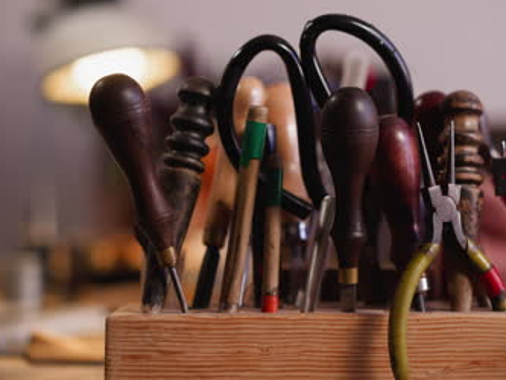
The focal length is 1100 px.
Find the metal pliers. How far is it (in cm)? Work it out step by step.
Location: (455, 224)
Edges: (417, 125), (500, 310)
Span in pixels = √((500 − 417)² + (310 − 125)²) = 203 px
Physical span ≈ 9.6 cm
Distance = focal length × physical span / span in pixels = 1100 × 9.6 / 203 = 52.0 cm
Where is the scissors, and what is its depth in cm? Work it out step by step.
Location: (304, 114)
Edges: (304, 309), (319, 17)
Span in pixels = √((319 − 304)² + (309 − 17)²) = 292 px
Physical span ≈ 14.6 cm
Distance = focal length × physical span / span in pixels = 1100 × 14.6 / 292 = 55.0 cm
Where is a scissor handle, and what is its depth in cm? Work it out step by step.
Location: (300, 111)
Edges: (243, 44), (310, 210)
Span in pixels = √((310 − 243)² + (210 − 44)²) = 179 px
Physical span ≈ 9.0 cm
Distance = focal length × physical span / span in pixels = 1100 × 9.0 / 179 = 55.3 cm
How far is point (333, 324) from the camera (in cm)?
52.2
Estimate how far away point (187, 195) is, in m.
0.538
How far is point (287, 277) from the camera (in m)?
0.576
